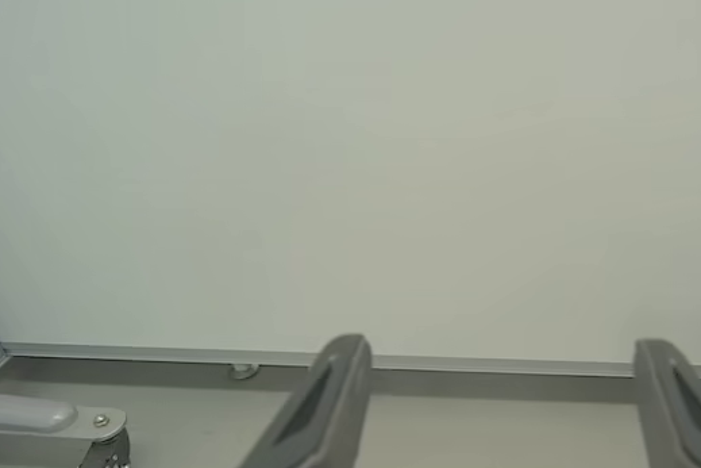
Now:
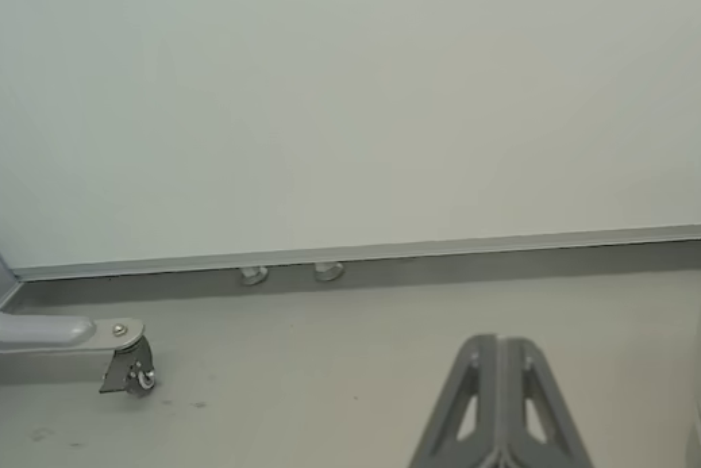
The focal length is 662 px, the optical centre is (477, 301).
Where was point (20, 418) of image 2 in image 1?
out of view
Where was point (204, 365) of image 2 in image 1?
[182, 462]
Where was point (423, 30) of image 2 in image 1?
[439, 161]
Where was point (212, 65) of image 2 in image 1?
[231, 172]
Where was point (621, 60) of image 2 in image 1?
[628, 206]
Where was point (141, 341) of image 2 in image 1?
[121, 433]
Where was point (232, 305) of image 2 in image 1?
[219, 399]
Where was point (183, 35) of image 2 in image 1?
[206, 143]
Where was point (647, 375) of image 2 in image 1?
out of view
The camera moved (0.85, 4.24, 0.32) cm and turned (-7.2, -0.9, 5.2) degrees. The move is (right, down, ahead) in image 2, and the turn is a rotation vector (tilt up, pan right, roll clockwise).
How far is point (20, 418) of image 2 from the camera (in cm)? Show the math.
Match in image 1: out of view, so can't triangulate
Estimated depth ≈ 73.8 cm
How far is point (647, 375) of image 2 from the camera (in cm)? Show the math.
Match in image 1: out of view, so can't triangulate
Estimated depth ≈ 68.2 cm
